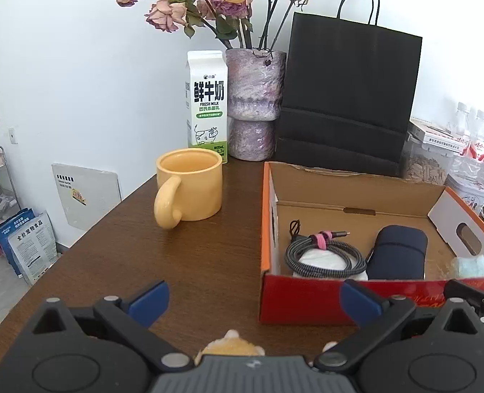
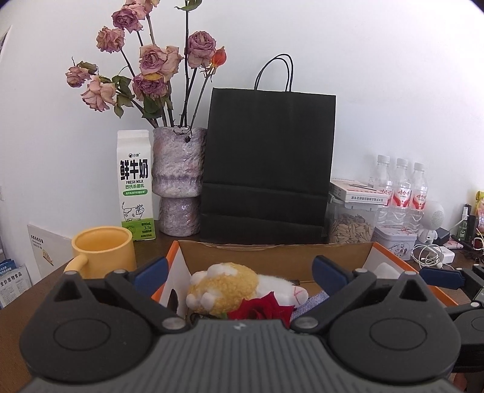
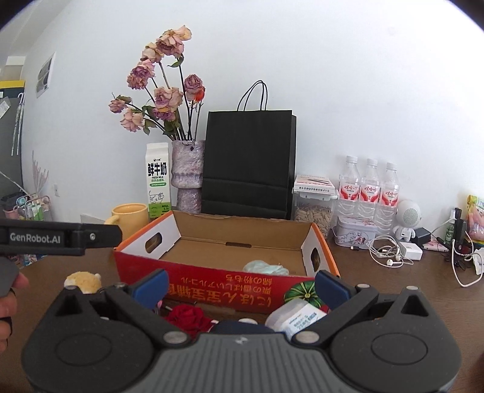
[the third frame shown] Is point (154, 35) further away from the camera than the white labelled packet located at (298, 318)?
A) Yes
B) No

A

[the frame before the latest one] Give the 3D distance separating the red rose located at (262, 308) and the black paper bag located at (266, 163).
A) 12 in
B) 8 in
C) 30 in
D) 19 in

A

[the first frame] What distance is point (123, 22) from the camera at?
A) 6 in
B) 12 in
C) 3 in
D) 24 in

D

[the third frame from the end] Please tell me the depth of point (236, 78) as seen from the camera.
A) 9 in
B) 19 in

B

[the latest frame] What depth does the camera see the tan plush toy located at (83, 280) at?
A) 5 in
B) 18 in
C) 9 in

C

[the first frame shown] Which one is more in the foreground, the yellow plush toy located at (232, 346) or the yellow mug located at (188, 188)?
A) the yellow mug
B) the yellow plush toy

B

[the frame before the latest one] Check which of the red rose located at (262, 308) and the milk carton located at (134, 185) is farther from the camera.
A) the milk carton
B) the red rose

A

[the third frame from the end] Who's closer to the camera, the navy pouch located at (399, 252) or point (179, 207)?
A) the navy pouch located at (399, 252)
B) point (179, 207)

A

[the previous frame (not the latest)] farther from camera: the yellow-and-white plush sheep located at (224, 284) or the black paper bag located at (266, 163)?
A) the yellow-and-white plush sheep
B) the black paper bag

B

